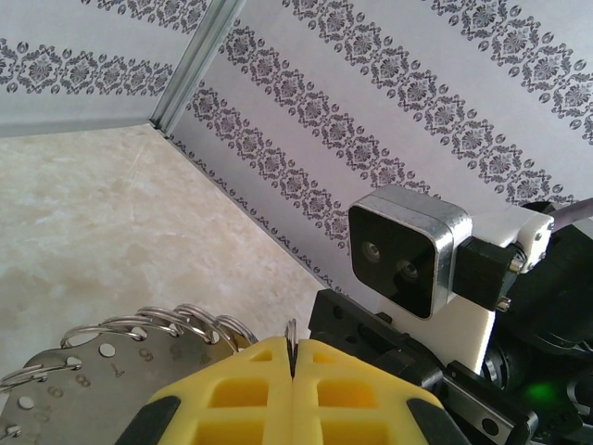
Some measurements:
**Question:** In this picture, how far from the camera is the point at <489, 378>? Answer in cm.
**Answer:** I'd estimate 17.6 cm.

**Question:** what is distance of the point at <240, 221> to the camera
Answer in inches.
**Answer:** That's 25.4 in.

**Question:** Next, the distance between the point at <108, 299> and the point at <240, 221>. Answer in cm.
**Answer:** The distance is about 29.7 cm.

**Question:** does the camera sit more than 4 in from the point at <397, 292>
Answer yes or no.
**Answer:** Yes

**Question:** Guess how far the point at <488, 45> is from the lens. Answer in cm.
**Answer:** It's 54.4 cm away.

